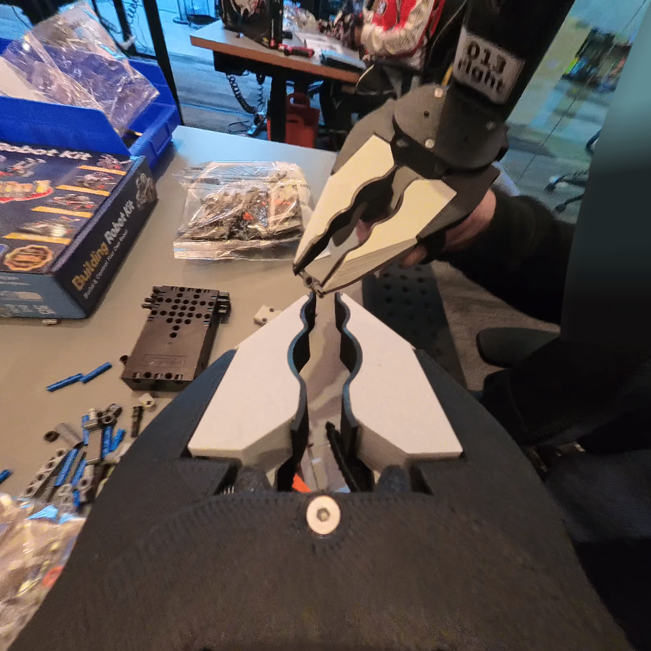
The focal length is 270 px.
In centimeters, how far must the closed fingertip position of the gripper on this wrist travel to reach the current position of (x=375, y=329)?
5.3

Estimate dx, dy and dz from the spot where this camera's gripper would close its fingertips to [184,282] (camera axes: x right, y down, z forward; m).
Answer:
(-0.164, -0.034, 0.166)

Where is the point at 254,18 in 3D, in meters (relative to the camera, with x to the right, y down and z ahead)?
(-0.320, -1.384, 1.230)

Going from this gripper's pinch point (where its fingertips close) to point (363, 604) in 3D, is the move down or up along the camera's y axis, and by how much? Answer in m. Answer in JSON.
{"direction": "down", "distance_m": 0.056}

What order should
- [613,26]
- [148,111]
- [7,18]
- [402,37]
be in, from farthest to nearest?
[7,18]
[613,26]
[402,37]
[148,111]

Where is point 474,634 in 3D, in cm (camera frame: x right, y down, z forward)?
(2.0, 4.2, 3.7)

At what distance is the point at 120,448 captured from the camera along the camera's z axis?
8.25 inches

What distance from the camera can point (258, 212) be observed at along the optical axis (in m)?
0.34

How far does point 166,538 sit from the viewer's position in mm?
46

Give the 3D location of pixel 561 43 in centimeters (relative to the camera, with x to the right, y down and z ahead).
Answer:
(235.5, -280.9, 272.4)

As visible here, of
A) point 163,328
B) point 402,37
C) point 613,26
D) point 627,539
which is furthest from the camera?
point 613,26

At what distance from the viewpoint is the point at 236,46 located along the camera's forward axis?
1.18m

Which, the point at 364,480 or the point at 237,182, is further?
the point at 237,182

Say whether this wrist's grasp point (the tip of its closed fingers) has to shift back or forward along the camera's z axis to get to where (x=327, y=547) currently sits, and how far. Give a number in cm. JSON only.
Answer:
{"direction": "back", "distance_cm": 10.6}

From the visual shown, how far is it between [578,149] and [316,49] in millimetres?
3576

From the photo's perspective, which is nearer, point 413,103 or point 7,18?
point 413,103

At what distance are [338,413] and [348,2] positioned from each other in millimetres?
2113

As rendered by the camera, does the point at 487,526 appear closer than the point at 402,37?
Yes

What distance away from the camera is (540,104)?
3130 mm

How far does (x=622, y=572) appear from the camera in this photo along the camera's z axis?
0.529 feet

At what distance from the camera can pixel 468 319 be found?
137.4 cm

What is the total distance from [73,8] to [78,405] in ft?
1.88

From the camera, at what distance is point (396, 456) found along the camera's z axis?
6.3 centimetres

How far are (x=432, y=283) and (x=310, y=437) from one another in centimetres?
24.5

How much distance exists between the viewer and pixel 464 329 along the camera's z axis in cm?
133.0

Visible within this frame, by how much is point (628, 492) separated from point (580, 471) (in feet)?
0.09

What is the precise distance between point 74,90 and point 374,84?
5.483ft
